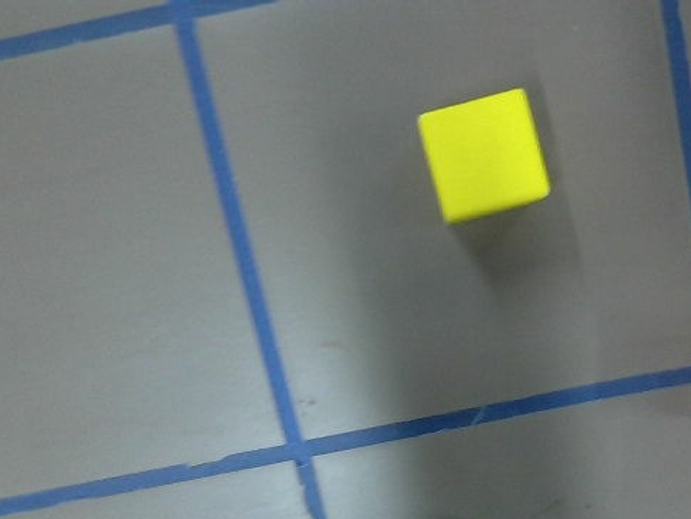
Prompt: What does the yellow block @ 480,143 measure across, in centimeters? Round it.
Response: Maybe 5 centimeters.

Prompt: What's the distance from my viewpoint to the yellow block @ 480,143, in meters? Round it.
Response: It's 0.31 meters away.

